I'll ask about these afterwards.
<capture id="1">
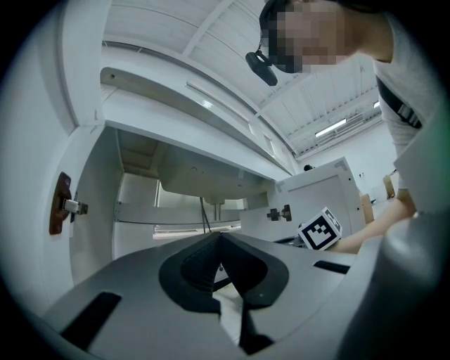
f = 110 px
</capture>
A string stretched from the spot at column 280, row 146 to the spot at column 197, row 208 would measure 300cm.
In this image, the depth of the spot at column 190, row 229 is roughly 59cm.
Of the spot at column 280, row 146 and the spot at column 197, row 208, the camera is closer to the spot at column 197, row 208.
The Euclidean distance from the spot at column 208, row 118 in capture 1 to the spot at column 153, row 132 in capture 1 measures 13cm.
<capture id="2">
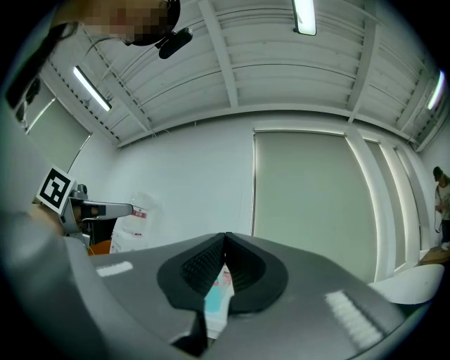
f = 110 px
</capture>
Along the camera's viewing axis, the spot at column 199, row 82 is 119cm out.
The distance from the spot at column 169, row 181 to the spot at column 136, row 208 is 50cm.
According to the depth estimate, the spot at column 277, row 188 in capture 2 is 105cm from the camera.
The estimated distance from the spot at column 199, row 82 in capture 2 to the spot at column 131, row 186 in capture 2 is 196cm.
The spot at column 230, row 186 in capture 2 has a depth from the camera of 101cm.
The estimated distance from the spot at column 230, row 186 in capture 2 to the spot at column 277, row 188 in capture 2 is 49cm.
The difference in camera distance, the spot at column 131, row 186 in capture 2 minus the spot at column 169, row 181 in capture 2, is 21cm.
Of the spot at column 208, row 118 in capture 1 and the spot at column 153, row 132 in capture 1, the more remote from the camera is the spot at column 208, row 118 in capture 1.
